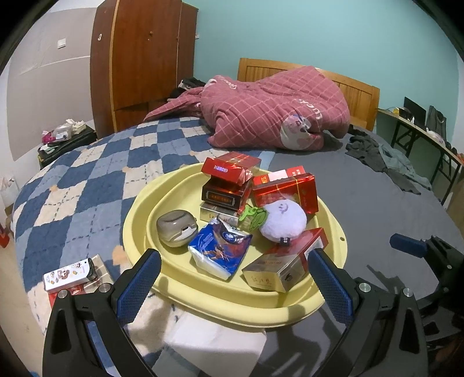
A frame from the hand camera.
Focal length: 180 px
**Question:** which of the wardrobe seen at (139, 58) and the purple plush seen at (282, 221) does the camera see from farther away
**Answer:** I'd go with the wardrobe.

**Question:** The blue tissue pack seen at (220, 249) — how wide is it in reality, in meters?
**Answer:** 0.057 m, roughly.

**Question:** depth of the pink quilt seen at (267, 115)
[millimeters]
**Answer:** It's about 462 mm away.

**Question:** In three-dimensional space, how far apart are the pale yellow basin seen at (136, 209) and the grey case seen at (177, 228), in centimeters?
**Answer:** Close to 6.7 cm.

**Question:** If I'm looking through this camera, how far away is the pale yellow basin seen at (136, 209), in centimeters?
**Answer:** Maybe 20.9 cm.

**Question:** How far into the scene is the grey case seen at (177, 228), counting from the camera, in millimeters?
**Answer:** About 193 mm from the camera.

